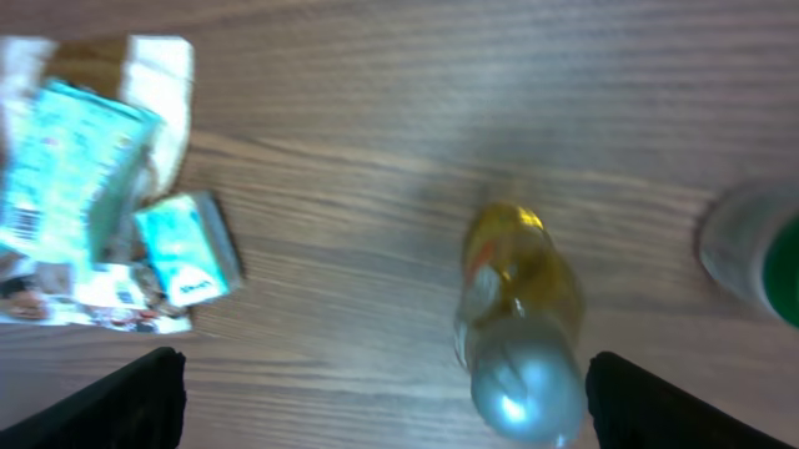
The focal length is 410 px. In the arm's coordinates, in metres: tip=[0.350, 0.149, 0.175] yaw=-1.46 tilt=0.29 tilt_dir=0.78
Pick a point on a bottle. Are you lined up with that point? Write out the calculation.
Bottle: at (750, 230)
Going straight down, the gripper lands at: (447, 222)
Gap right in the picture ≈ 0.149 m
Gap up in the picture ≈ 0.011 m
Picture right, in the arm's axes = (cos(yaw), sin(yaw)) = (cos(-1.46), sin(-1.46)) = (0.111, -0.994)
Picture up, in the arm's axes = (-sin(yaw), cos(yaw)) = (0.994, 0.111)
Move = gap right × picture right + gap up × picture up = 0.149 × (0.111, -0.994) + 0.011 × (0.994, 0.111) = (0.027, -0.147) m
Target = tip + move = (0.350, 0.149) + (0.027, -0.147) = (0.377, 0.002) m
Length of the move = √(0.027² + (-0.147)²) = 0.149 m
Lined up (within 0.02 m)? 0.149 ≥ 0.02, so no
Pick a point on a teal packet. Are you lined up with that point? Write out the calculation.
Teal packet: at (181, 225)
Going straight down, the gripper lands at: (447, 222)
Gap right in the picture ≈ -0.183 m
Gap up in the picture ≈ -0.005 m
Picture right, in the arm's axes = (cos(yaw), sin(yaw)) = (cos(-1.46), sin(-1.46)) = (0.111, -0.994)
Picture up, in the arm's axes = (-sin(yaw), cos(yaw)) = (0.994, 0.111)
Move = gap right × picture right + gap up × picture up = -0.183 × (0.111, -0.994) + (-0.005) × (0.994, 0.111) = (-0.025, 0.181) m
Target = tip + move = (0.350, 0.149) + (-0.025, 0.181) = (0.325, 0.330) m
Length of the move = √((-0.025)² + 0.181²) = 0.183 m
Lined up (within 0.02 m)? 0.183 ≥ 0.02, so no
